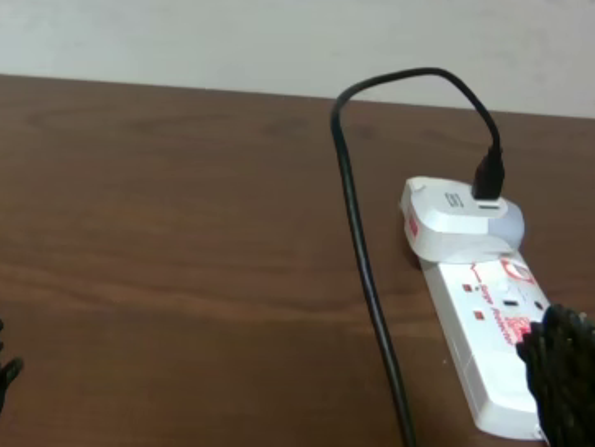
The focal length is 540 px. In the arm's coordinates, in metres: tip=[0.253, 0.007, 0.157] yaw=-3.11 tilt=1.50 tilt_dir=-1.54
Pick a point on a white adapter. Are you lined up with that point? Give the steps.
White adapter: at (464, 230)
Going straight down, the gripper lands: below the picture
Error right in the picture: about 0.133 m
Error up in the picture: about 0.205 m
Picture right, in the arm's axes = (cos(yaw), sin(yaw)) = (cos(-3.11), sin(-3.11)) = (-1.000, -0.032)
Picture up, in the arm's axes = (-sin(yaw), cos(yaw)) = (0.032, -1.000)
Move = error right * picture right + error up * picture up = 0.133 * (-1.000, -0.032) + 0.205 * (0.032, -1.000) = (-0.126, -0.209) m
Goal = tip + move = (0.253, 0.007) + (-0.126, -0.209) = (0.127, -0.202) m
Length of the move = sqrt((-0.126)^2 + (-0.209)^2) = 0.244 m
Lined up (within 0.02 m)? 0.244 >= 0.02, so no
